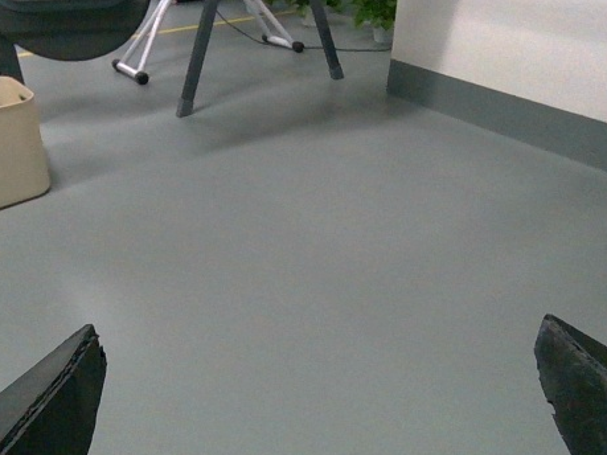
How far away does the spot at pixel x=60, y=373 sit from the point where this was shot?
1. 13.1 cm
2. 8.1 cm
2
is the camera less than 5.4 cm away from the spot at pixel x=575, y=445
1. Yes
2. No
2
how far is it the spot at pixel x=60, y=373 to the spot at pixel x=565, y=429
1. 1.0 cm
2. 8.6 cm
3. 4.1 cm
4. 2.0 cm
2
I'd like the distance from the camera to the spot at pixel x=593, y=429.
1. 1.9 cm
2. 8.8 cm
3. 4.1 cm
2
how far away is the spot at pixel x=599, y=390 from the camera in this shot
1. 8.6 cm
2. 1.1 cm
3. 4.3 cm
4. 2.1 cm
1
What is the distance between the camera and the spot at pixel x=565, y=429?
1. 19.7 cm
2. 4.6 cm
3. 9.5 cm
3
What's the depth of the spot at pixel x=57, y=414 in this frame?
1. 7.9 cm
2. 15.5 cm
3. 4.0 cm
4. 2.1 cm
1
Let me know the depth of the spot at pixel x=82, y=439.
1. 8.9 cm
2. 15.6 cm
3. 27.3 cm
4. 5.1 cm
1
